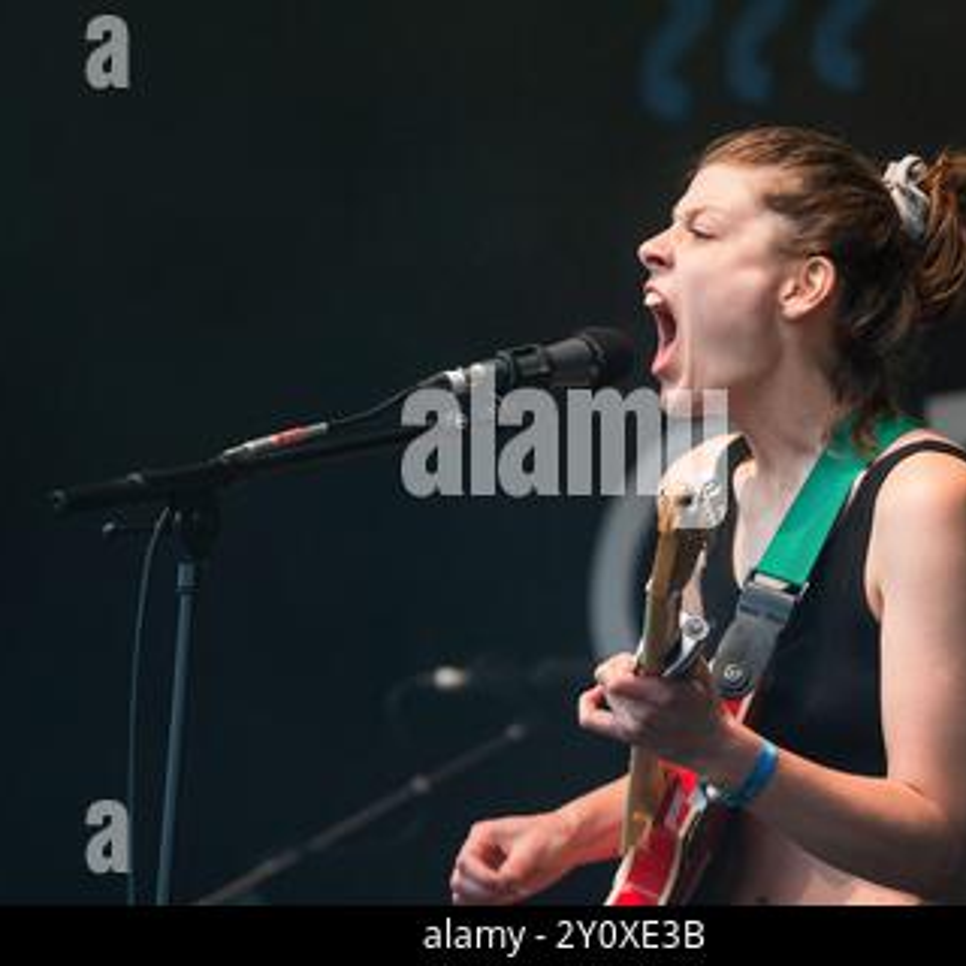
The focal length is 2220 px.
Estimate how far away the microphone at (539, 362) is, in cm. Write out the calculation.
Edges: (418, 387), (625, 335)
Physical size across the line of sight ≈ 28.8 cm
Apparent size = √((625 - 418)² + (387 - 335)²) = 213 px
Distance = focal length × physical size / apparent size = 2220 × 28.8 / 213 = 300.2 cm
